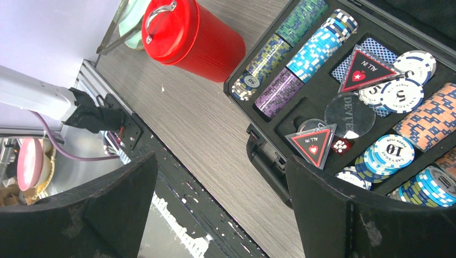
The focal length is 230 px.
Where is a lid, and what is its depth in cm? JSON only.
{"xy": [30, 151], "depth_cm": 82.8}
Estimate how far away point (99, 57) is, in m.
0.76
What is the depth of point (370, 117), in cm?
27.6
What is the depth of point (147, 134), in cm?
58.3
